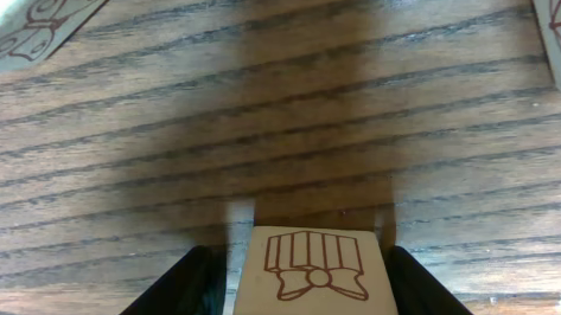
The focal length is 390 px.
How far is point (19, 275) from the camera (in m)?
0.105
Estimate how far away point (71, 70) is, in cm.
8.5
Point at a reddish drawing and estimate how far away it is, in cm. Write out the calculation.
Location: (311, 257)
Edges: (265, 265), (362, 265)
Apparent size = 362 - 265 = 97 px
Physical size: about 2.1 cm
Distance from the camera = focal length * physical size / apparent size = 390 * 2.1 / 97 = 8.4 cm
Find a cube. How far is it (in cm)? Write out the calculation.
Location: (314, 295)
Edges: (240, 285), (389, 285)
Apparent size = 389 - 240 = 149 px
Physical size: about 3.0 cm
Distance from the camera = focal length * physical size / apparent size = 390 * 3.0 / 149 = 7.9 cm
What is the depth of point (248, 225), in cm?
9.6
